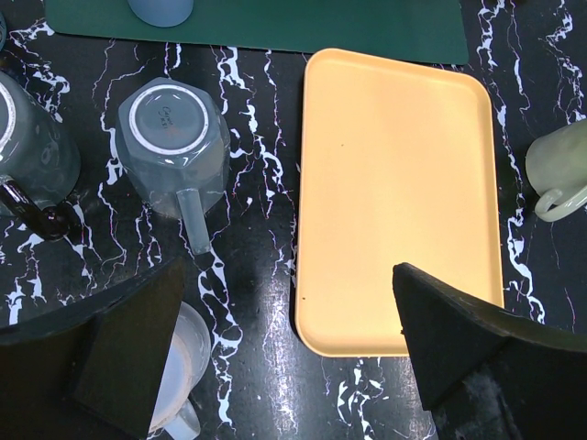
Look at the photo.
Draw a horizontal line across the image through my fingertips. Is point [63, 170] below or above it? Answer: above
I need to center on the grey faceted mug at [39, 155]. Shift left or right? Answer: left
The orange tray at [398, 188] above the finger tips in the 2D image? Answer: yes
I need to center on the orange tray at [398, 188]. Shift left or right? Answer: right
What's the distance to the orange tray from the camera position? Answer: about 0.373 metres
